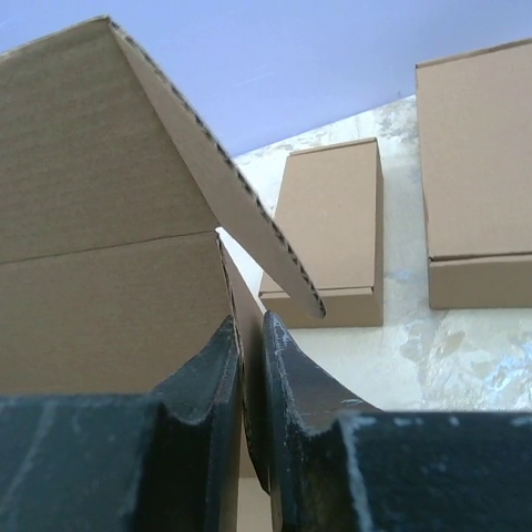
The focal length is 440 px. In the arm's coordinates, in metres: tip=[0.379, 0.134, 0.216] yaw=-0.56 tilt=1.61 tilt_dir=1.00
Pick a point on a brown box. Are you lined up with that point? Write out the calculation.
Brown box: at (509, 113)
Going straight down, the gripper lands at: (251, 325)
Error right in the picture: about 0.177 m
Error up in the picture: about 0.254 m
Picture right, in the arm's axes = (cos(yaw), sin(yaw)) = (cos(-0.56), sin(-0.56)) = (0.847, -0.531)
Picture up, in the arm's axes = (-sin(yaw), cos(yaw)) = (0.531, 0.847)
Move = error right * picture right + error up * picture up = 0.177 * (0.847, -0.531) + 0.254 * (0.531, 0.847) = (0.285, 0.121) m
New position = tip + move = (0.379, 0.134) + (0.285, 0.121) = (0.664, 0.255) m
Length of the move = sqrt(0.285^2 + 0.121^2) = 0.310 m
Lined up (within 0.02 m)? 0.310 >= 0.02, so no
